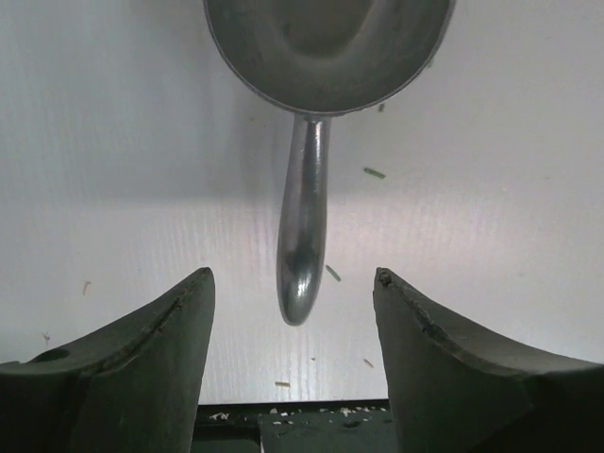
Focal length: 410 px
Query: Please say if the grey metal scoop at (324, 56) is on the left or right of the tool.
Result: Right for the grey metal scoop at (324, 56).
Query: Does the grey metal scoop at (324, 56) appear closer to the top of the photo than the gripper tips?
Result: Yes.
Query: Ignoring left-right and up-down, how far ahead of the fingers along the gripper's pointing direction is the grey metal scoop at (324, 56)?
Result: About 77 mm along the axis.
